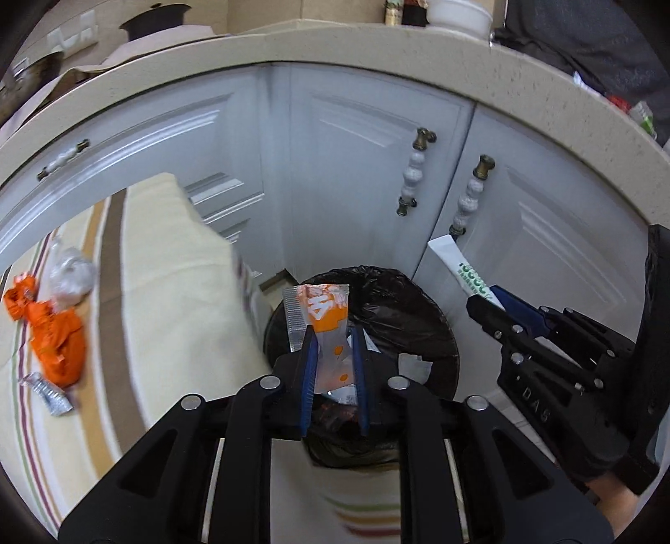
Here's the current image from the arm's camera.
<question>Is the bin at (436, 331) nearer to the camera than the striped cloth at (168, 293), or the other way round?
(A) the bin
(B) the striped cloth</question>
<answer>B</answer>
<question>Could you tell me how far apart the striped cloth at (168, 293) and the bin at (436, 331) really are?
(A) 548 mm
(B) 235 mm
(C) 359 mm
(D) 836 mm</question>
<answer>C</answer>
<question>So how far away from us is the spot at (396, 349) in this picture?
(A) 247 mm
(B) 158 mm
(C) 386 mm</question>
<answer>C</answer>
